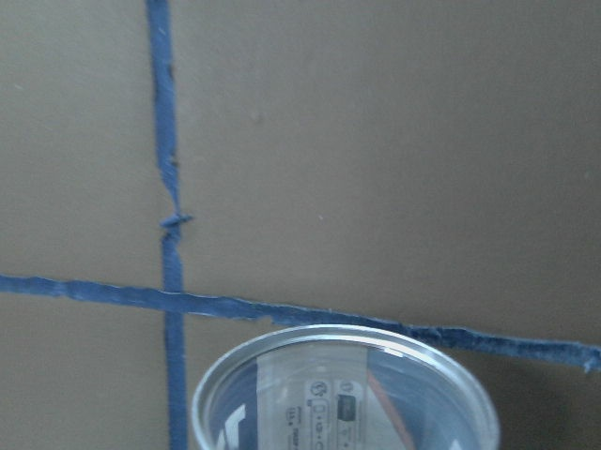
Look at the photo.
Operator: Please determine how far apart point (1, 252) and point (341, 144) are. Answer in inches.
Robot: around 8.5 inches
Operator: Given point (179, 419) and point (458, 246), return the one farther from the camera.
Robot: point (179, 419)
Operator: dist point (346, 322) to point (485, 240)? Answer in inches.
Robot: around 2.9 inches
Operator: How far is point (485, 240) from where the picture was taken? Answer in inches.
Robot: around 7.4 inches
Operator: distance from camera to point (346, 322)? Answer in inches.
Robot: around 8.1 inches
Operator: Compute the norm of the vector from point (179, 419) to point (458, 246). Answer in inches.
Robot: around 6.8 inches
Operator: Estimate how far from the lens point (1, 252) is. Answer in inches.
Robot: around 10.3 inches
